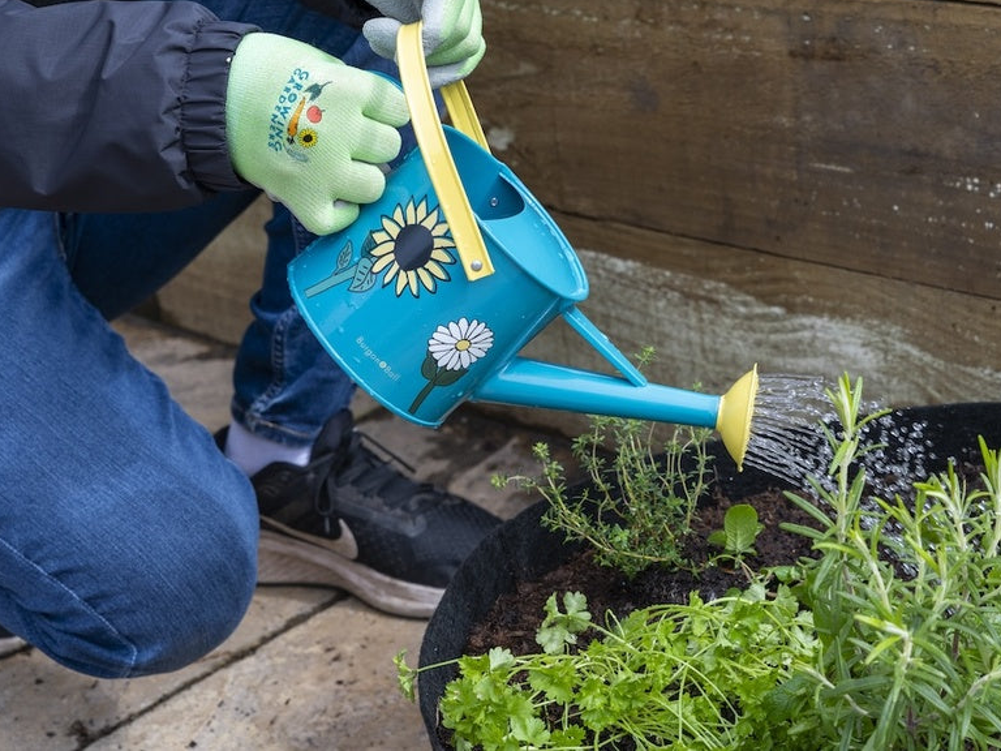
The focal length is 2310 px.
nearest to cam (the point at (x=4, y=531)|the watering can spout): watering can spout
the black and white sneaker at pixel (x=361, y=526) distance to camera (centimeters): 186
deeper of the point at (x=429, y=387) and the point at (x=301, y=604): point at (x=301, y=604)
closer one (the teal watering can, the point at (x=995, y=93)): teal watering can
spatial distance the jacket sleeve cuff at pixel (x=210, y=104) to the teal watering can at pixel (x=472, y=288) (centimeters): 20
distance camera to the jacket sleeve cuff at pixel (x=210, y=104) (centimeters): 139
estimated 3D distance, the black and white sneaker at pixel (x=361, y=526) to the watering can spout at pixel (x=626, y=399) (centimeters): 53
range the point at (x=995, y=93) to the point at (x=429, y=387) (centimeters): 50
